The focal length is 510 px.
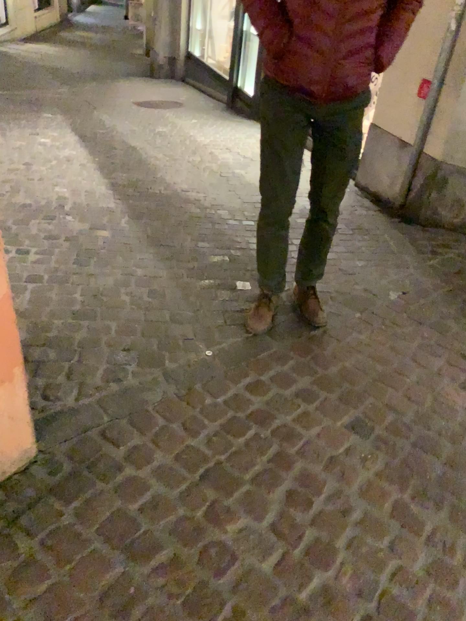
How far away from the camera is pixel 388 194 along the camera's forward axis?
3.84 m

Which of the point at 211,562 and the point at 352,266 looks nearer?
the point at 211,562

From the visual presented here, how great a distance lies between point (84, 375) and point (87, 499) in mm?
536

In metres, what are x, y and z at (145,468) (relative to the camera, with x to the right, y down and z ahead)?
(-0.25, 0.48, 1.50)

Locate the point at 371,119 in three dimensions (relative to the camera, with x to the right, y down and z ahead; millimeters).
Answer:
(1121, -1490, 4109)

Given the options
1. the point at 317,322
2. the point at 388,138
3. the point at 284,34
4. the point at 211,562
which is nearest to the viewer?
the point at 211,562

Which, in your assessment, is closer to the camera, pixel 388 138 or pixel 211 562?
pixel 211 562

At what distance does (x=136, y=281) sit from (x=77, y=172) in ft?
6.76

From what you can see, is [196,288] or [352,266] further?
[352,266]

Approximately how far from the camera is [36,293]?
2281 millimetres

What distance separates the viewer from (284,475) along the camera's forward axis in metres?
1.56

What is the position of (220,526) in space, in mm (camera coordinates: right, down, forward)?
(-30, 602, 1379)

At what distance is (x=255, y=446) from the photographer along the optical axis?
1648mm

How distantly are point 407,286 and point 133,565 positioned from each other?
205 cm

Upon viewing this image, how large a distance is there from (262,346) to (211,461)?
645 millimetres

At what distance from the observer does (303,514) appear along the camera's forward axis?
1.45 meters

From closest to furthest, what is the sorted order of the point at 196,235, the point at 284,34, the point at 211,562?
the point at 211,562
the point at 284,34
the point at 196,235

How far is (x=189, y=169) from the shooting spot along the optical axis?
4.46 meters

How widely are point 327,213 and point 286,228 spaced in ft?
0.70

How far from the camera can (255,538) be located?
1.37 meters

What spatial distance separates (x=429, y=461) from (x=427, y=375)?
0.48m

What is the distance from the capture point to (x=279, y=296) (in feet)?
7.94

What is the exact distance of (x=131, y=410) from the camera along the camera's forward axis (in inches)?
67.2
